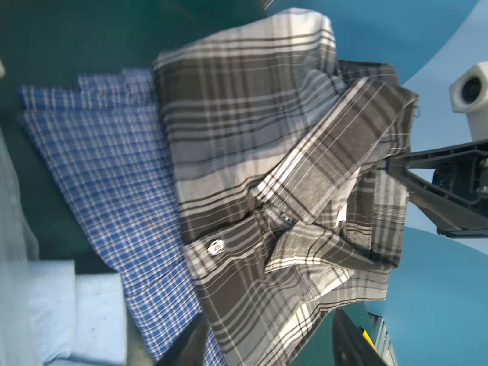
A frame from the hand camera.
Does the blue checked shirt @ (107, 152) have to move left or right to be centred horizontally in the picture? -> right
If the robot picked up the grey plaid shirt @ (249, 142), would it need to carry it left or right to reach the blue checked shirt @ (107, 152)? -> left
